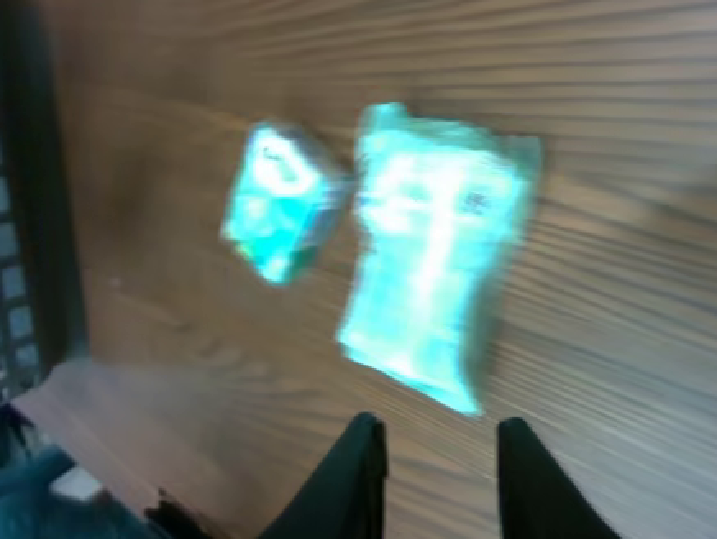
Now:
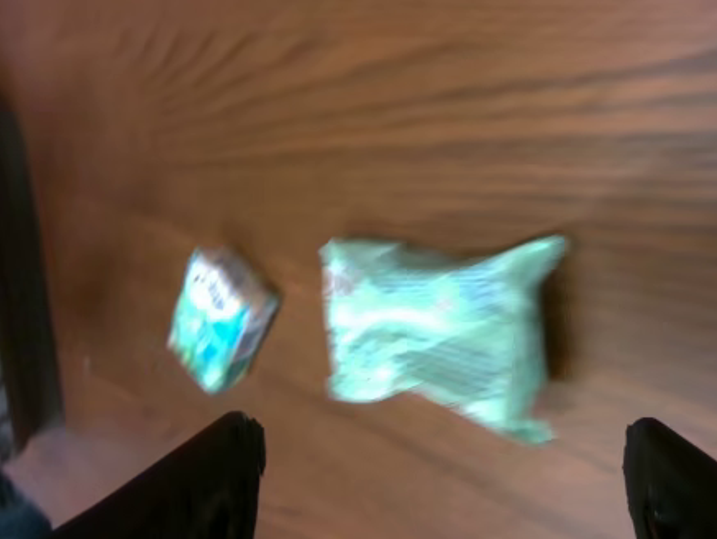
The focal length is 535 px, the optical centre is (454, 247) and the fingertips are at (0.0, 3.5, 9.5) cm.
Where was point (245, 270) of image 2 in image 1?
[317, 142]
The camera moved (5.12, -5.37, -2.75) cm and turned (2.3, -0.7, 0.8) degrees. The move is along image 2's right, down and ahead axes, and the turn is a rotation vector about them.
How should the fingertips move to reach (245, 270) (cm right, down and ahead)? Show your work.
Same point in image 1: (317, 142)
Lens distortion: small
Without the rotation = (317, 142) rotated by (-2.3, 0.7, -0.8) degrees = (324, 166)
Shift in y = 166 - 270 = -104 px
Pixels from centre = 166 - 247 = -81 px
Depth = (focal length · move down - pixels from centre · move ahead) / shift = (535 · (-5.37) - (-81) · (-2.75)) / (-104) = (-2872.95 - 222.75) / (-104) = -3095.7 / (-104) = 29.8 cm
Right of the camera = (x - centre x) · depth / focal length = (245 - 454) · 29.8 / 535 = -11.6 cm
Down from the camera = (y - centre y) · depth / focal length = (270 - 247) · 29.8 / 535 = 1.3 cm
Offset = (right, down, depth) - fingertips = (-11.6, 1.3, 29.8) - (0.0, 3.5, 9.5) = (-11.6, -2.2, 20.3) cm
Between the fingers? no
